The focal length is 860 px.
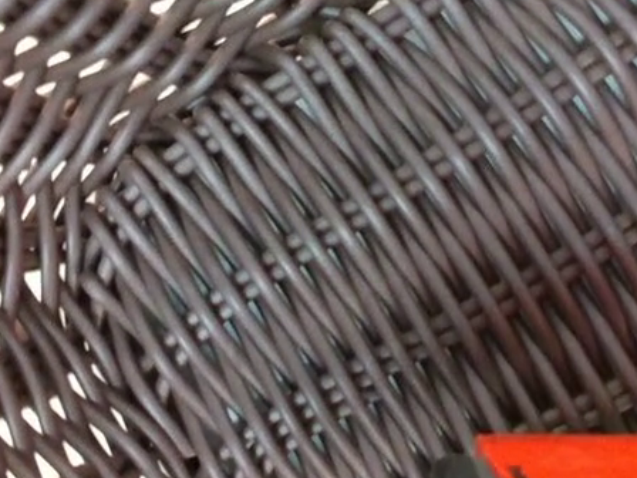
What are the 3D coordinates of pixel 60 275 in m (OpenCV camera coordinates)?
(-0.045, 0.006, 0.152)

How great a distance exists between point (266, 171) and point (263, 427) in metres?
0.043

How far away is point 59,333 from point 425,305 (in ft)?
0.204

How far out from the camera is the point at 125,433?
147 millimetres

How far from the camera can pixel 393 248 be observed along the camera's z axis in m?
0.141

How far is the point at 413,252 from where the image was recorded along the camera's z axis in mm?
141

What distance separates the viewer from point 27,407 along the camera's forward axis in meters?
0.143

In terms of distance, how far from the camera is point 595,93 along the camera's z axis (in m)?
0.137

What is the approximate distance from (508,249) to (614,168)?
21 mm

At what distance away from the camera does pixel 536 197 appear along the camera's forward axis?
0.457ft

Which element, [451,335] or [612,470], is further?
[451,335]

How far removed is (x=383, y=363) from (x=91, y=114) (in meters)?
0.061

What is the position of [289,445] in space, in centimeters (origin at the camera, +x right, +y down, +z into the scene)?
(-0.5, 3.5, 14.6)

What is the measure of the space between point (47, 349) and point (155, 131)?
4.1 cm

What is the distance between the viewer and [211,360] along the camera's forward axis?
5.79 inches

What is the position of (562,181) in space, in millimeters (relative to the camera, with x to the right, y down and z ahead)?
(39, -9, 138)

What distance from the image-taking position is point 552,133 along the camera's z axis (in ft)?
0.458

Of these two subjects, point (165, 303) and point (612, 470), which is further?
point (165, 303)

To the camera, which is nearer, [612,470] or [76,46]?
[612,470]

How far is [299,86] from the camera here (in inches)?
5.59
